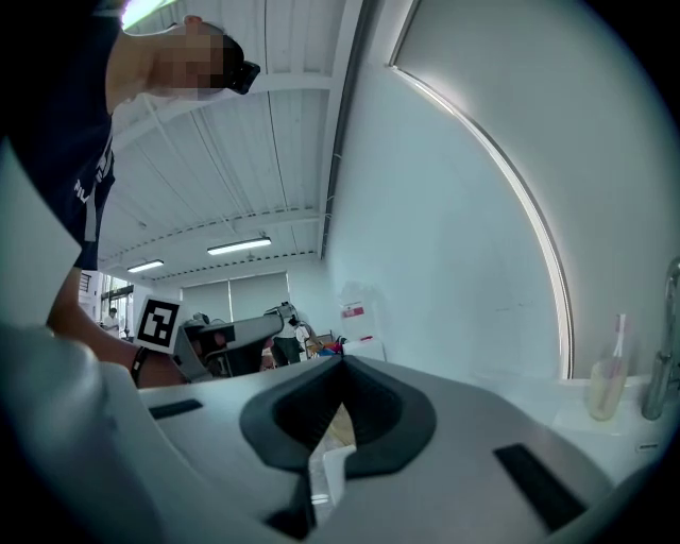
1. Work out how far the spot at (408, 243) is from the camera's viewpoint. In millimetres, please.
759 mm
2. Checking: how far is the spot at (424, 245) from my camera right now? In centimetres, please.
64.9 cm
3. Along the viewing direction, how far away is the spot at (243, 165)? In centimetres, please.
157.4 cm
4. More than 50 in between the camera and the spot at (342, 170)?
Yep
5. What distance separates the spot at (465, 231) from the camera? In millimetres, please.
436 mm
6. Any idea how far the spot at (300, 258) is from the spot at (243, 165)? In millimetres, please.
2969 mm
